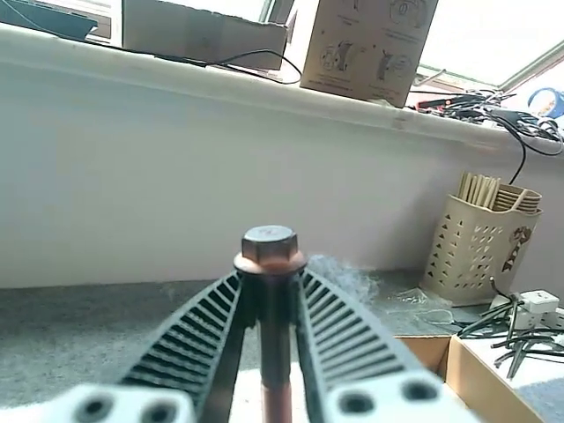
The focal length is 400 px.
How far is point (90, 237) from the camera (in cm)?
45.9
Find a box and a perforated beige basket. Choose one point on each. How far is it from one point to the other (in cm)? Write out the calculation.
Box: pixel (367, 43), depth: about 55.9 cm
Perforated beige basket: pixel (480, 242), depth: about 59.1 cm
Difference in the image plane: about 33.2 cm
Depth difference = 59.1 - 55.9 = 3.2 cm
Total distance = sqrt(difference in the image plane^2 + depth difference^2) = sqrt(33.2^2 + 3.2^2) = 33.4 cm
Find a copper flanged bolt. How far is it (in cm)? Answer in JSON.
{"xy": [270, 251], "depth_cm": 11.9}
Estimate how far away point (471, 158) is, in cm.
66.7
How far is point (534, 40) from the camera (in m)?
1.241
